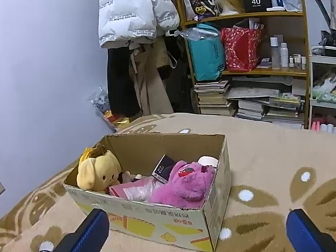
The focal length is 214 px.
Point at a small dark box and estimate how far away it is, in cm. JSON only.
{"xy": [163, 168], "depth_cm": 36.0}
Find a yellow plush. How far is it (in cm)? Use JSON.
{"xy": [98, 170], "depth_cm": 29.8}
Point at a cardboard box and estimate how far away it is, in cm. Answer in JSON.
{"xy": [163, 225], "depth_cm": 26.5}
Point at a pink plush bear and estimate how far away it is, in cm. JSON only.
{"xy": [184, 184], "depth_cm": 26.1}
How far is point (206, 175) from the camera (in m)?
0.269
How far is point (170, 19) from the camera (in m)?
1.009
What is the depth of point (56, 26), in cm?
95.0
